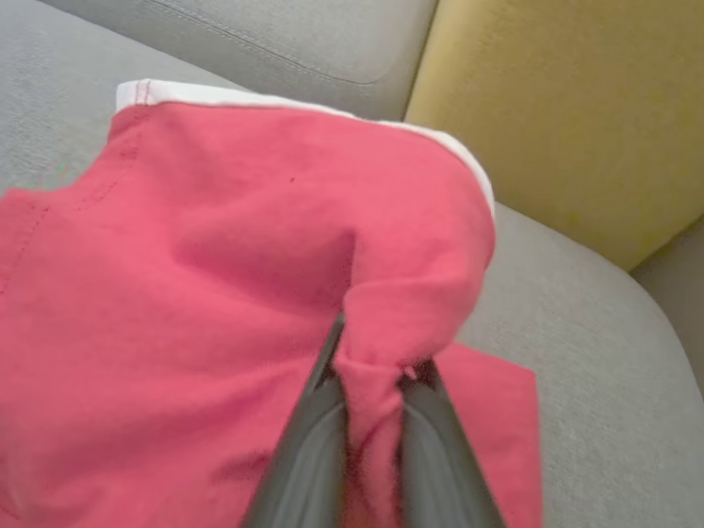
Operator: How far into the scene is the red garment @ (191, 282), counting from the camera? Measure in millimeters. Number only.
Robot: 120
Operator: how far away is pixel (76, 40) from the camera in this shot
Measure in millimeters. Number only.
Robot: 285
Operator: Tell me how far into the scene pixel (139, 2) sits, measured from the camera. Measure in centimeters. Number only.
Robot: 44.1
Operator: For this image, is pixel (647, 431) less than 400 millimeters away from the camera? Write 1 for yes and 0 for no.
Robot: 1
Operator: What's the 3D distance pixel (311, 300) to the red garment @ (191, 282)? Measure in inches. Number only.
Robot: 1.2
